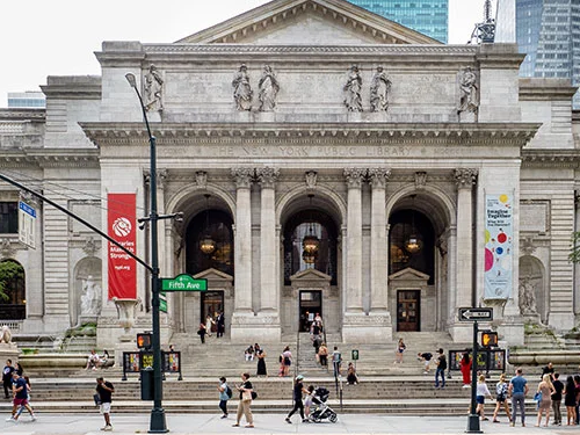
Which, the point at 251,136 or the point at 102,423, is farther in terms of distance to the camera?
the point at 251,136

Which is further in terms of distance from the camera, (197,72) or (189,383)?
(197,72)

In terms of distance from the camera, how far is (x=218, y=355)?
39350mm

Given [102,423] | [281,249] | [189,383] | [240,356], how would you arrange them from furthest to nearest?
[281,249] → [240,356] → [189,383] → [102,423]

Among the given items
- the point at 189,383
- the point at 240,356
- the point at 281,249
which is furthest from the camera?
the point at 281,249

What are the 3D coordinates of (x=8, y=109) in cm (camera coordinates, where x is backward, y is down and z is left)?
(-5220, -807, 2108)

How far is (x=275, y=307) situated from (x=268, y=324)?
1.27 m

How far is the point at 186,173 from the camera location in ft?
147

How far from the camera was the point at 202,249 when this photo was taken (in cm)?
4993

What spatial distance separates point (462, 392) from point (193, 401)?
1127 cm

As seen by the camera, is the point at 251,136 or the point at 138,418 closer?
the point at 138,418

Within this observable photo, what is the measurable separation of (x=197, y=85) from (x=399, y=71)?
1314 centimetres

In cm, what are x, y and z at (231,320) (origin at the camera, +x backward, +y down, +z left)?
(-4508, 683, 387)

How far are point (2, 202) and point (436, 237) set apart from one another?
31.7 m

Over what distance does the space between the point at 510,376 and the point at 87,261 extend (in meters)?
30.7

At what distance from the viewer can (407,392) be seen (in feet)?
92.5

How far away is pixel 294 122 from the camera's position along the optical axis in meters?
43.2

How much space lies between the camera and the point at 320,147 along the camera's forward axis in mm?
43987

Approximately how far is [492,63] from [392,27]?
6.95 m

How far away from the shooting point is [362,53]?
4434 centimetres

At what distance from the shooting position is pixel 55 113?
161 feet

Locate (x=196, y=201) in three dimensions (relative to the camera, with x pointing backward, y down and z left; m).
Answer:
(-48.22, -1.13, 6.54)

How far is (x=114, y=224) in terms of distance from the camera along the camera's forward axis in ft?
140
